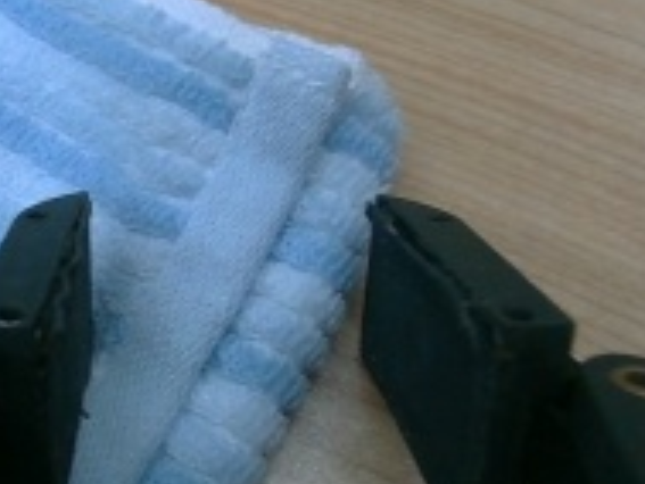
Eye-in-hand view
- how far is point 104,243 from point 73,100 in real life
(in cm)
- 2.9 centimetres.
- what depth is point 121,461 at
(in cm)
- 8.5 centimetres.
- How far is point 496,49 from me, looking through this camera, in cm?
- 14.0 centimetres.
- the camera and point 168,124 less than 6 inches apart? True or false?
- True.
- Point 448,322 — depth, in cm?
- 7.8 centimetres.
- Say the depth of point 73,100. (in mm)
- 106 millimetres.
